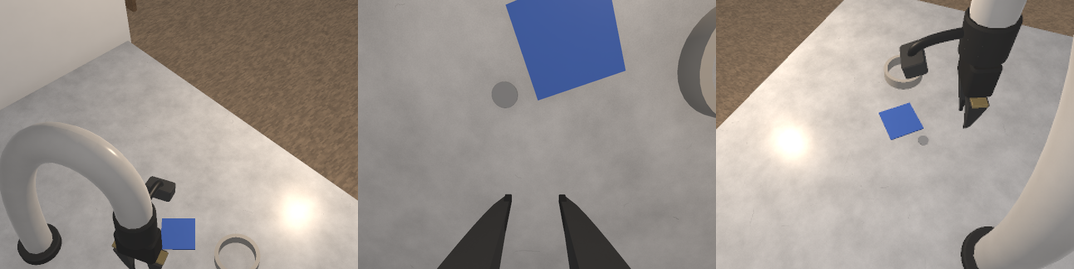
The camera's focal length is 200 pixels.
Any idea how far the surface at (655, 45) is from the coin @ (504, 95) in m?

Approx. 0.125 metres.

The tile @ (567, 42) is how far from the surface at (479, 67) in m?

Approx. 0.073 metres.

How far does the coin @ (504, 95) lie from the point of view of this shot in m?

Approx. 0.168 metres.

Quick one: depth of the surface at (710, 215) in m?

Approx. 0.203 metres.

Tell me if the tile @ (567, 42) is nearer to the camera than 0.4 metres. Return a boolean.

True

